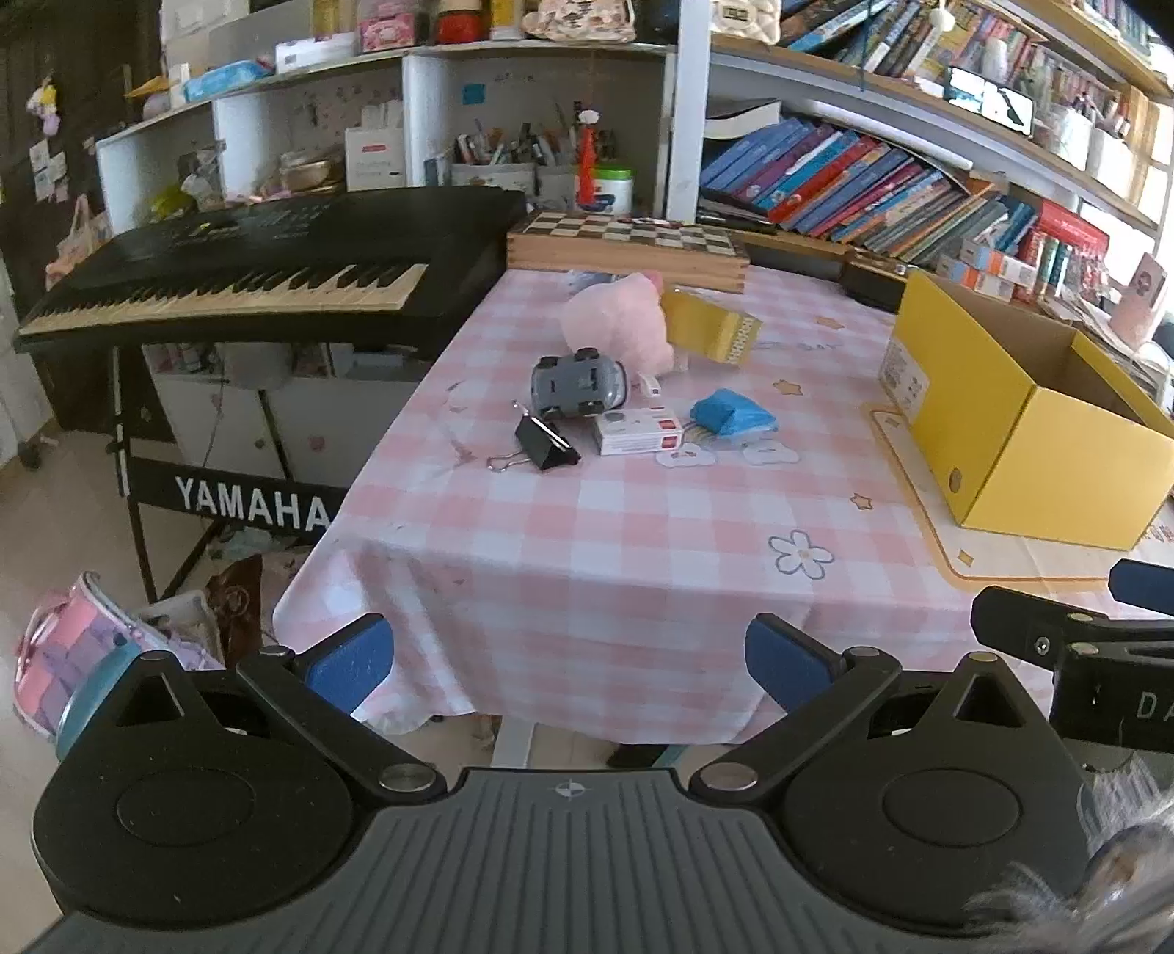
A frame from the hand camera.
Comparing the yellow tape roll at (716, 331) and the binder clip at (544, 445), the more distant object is the yellow tape roll.
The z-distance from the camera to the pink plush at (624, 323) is 36.8 centimetres.
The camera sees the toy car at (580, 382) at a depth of 34.0 centimetres.
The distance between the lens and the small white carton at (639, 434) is 34.3 centimetres.
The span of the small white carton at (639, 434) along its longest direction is 5.8 centimetres.
